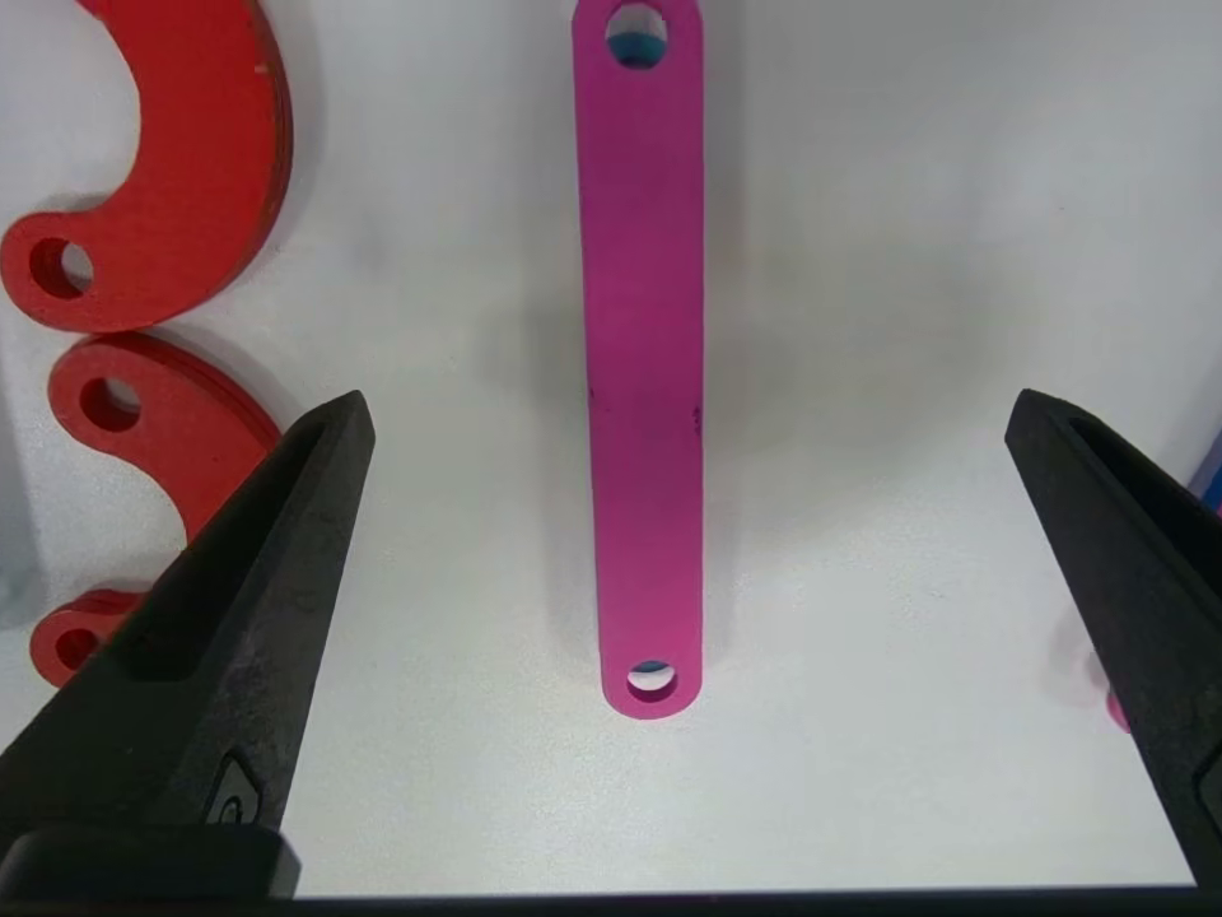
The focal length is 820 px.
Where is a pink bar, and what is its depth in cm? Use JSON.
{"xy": [638, 106], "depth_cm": 12.4}
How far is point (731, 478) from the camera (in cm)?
15.7
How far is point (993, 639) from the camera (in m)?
0.17
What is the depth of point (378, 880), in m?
0.18
